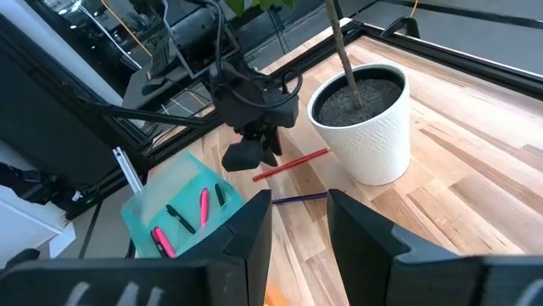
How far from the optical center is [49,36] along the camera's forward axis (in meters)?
3.03

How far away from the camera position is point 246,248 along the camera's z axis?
6.1cm

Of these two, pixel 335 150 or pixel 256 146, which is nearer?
pixel 335 150

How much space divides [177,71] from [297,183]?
91.2cm

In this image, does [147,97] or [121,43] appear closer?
[147,97]

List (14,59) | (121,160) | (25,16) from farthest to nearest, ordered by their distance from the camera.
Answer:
1. (25,16)
2. (121,160)
3. (14,59)

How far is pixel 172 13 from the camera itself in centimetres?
36.8

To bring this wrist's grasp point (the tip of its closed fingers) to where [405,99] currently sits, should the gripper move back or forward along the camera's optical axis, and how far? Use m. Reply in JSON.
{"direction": "forward", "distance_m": 0.214}

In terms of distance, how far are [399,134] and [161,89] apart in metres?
1.04

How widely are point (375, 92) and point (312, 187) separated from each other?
0.19 metres

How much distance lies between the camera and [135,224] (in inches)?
22.33

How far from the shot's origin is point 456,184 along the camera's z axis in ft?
1.18

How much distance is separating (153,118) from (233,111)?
1.561 ft

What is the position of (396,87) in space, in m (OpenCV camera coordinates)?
(0.158, -0.087, 0.360)

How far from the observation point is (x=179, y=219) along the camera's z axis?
1.863ft

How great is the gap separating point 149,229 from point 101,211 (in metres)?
0.30

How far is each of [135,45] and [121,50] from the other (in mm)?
176

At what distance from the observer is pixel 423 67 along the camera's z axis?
0.55 metres

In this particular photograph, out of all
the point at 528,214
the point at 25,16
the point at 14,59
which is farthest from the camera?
the point at 25,16

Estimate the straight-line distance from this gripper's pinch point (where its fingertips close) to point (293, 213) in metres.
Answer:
0.35

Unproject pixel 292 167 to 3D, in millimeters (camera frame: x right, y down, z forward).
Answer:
(31, 27, 529)

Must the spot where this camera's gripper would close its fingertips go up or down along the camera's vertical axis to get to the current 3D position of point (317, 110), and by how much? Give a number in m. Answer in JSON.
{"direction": "up", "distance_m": 0.080}

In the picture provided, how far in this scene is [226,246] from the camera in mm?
62

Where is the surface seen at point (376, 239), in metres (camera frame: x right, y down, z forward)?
(0.024, 0.021, 0.067)

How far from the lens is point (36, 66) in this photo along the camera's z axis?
60.3cm

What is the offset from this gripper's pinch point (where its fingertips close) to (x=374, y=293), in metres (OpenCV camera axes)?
(0.014, 0.016, -0.042)
